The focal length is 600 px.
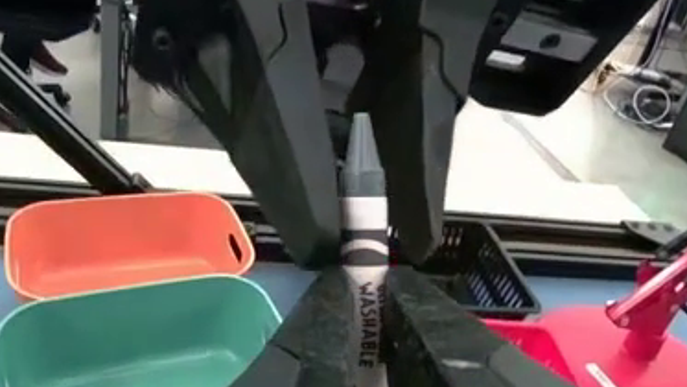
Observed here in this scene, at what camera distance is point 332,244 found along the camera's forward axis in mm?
104

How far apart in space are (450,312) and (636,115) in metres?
4.005

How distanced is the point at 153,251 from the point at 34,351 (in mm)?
140

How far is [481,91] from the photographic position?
0.662ft

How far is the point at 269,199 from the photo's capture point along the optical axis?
0.116 m

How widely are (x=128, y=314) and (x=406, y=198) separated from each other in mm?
285

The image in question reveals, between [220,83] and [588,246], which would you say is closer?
[220,83]

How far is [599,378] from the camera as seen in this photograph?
41.8 centimetres

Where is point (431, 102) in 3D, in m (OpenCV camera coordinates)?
(0.018, -0.019, 0.127)

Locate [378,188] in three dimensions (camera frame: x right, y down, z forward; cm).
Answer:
(0.6, -0.1, 11.0)

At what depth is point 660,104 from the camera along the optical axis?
3.732 metres

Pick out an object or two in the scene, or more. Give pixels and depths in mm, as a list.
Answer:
- grey crayon (361,271): 103 mm
- teal tray (135,347): 371 mm
- orange tray (128,238): 447 mm

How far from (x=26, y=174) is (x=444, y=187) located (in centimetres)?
50.8

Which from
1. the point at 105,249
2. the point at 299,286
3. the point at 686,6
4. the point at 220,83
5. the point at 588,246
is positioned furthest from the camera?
the point at 686,6

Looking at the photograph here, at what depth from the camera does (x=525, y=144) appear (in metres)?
3.033

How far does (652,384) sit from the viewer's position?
42.4 cm

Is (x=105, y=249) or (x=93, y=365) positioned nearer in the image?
(x=93, y=365)

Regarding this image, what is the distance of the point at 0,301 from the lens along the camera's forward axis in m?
0.397
